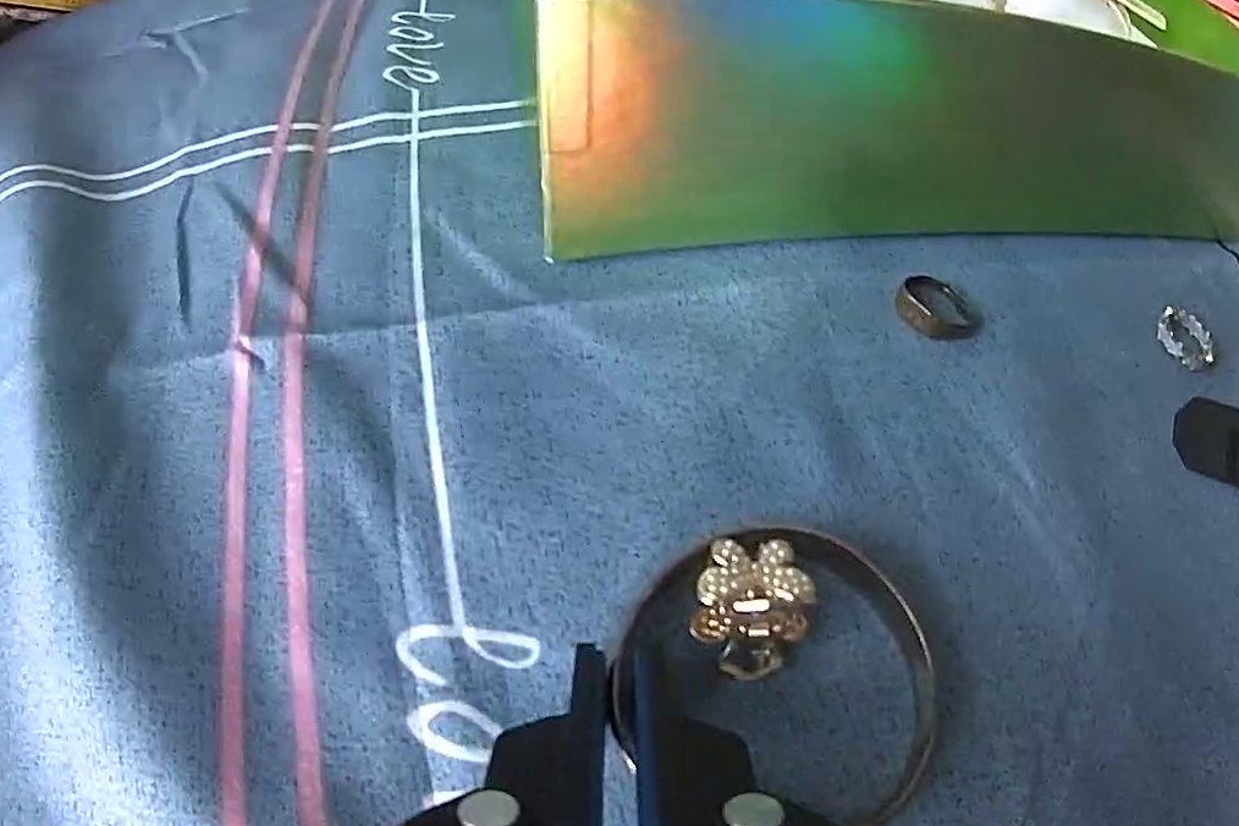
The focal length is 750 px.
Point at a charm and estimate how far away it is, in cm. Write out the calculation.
Location: (758, 601)
Opposite edges: (734, 678), (768, 541)
Apparent span = √((768 − 734)² + (678 − 541)²) = 141 px
True span ≈ 2.6 cm
Depth = focal length × true span / apparent span = 750 × 2.6 / 141 = 13.8 cm
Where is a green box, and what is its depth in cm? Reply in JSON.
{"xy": [697, 115], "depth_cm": 14.7}
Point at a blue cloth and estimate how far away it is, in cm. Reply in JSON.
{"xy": [51, 589], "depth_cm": 12.9}
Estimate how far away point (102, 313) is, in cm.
17.1
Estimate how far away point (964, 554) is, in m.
0.144
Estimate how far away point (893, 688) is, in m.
0.130
